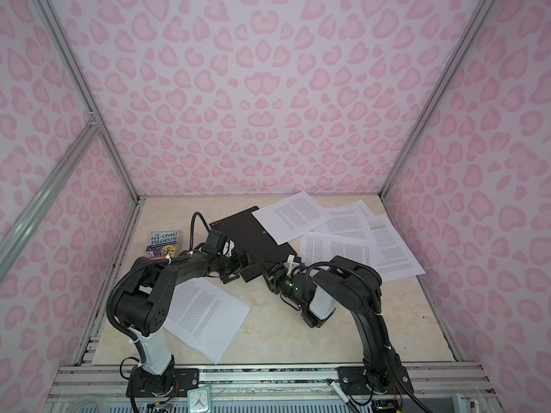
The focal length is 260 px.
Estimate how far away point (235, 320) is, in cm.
86.8
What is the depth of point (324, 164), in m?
1.145
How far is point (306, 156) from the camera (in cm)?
111.4
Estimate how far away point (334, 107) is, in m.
0.955
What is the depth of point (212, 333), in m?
0.848
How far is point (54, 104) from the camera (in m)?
0.770
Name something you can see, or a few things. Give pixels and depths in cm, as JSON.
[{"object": "aluminium diagonal frame bar", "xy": [6, 242], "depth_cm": 59.5}, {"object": "white sheet green header", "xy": [394, 252], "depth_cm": 103.0}, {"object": "aluminium base rail", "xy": [88, 386], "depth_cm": 76.1}]
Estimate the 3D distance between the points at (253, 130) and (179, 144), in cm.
30.4
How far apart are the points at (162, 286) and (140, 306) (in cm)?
5.2
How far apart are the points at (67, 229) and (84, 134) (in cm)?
32.3
